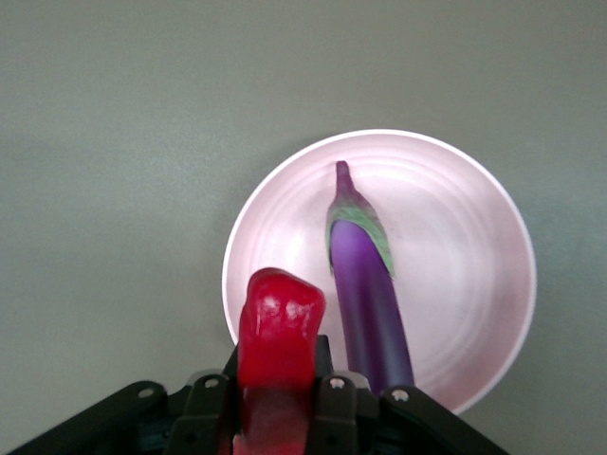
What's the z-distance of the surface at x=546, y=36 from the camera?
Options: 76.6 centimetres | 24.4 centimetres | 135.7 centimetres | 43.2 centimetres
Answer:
24.4 centimetres
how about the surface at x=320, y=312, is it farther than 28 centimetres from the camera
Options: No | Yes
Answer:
No
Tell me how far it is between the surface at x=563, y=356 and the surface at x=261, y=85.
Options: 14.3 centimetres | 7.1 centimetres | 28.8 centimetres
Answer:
28.8 centimetres
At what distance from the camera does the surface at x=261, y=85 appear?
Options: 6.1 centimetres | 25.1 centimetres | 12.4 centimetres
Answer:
25.1 centimetres
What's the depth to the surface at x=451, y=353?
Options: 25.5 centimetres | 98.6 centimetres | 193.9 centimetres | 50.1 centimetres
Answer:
25.5 centimetres
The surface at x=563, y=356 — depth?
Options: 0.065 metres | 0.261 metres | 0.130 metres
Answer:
0.261 metres
